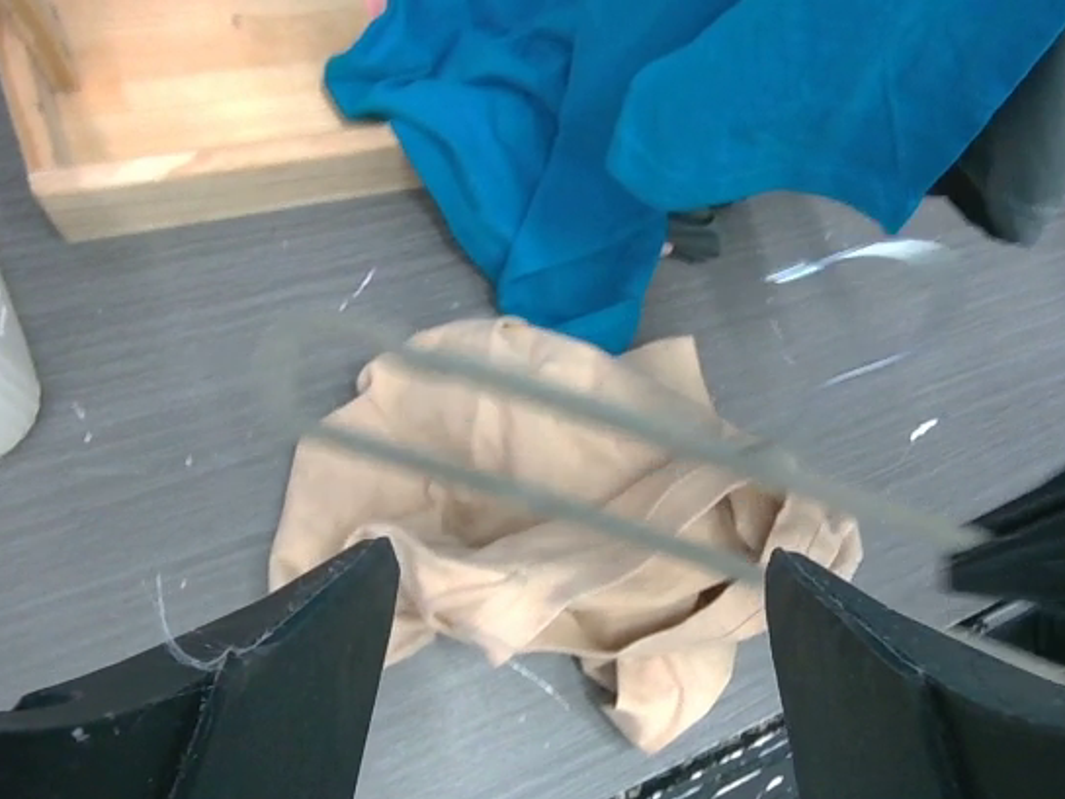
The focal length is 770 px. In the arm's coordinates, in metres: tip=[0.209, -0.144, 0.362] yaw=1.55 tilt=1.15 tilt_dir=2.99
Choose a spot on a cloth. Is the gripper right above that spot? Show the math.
Cloth: pixel (497, 577)
Going straight down, the gripper lands at: (446, 622)
Offset right in the picture ≈ 0.021 m
Offset up in the picture ≈ 0.021 m
Picture right, in the arm's axes = (cos(yaw), sin(yaw)) = (cos(1.55), sin(1.55)) = (0.021, 1.000)
Picture up, in the arm's axes = (-sin(yaw), cos(yaw)) = (-1.000, 0.021)
Move = offset right * picture right + offset up * picture up = 0.021 * (0.021, 1.000) + 0.021 * (-1.000, 0.021) = (-0.021, 0.021) m
Target = tip + move = (0.209, -0.144) + (-0.021, 0.021) = (0.188, -0.123) m
Distance to move = sqrt((-0.021)^2 + 0.021^2) = 0.030 m
Lined up (within 0.02 m)? 0.030 >= 0.02, so no
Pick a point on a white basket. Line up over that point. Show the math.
White basket: pixel (0, 385)
Going straight down, the gripper lands at: (446, 622)
Offset right in the picture ≈ -0.223 m
Offset up in the picture ≈ 0.112 m
Picture right, in the arm's axes = (cos(yaw), sin(yaw)) = (cos(1.55), sin(1.55)) = (0.021, 1.000)
Picture up, in the arm's axes = (-sin(yaw), cos(yaw)) = (-1.000, 0.021)
Move = offset right * picture right + offset up * picture up = -0.223 * (0.021, 1.000) + 0.112 * (-1.000, 0.021) = (-0.117, -0.221) m
Target = tip + move = (0.209, -0.144) + (-0.117, -0.221) = (0.092, -0.365) m
Distance to move = sqrt((-0.117)^2 + (-0.221)^2) = 0.250 m
Lined up before the move (within 0.02 m)? 0.250 >= 0.02, so no
